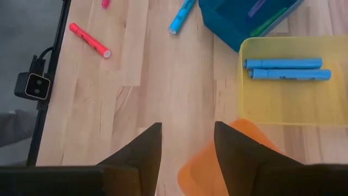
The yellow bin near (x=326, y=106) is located 296 millimeters from the end effector's fingertips.
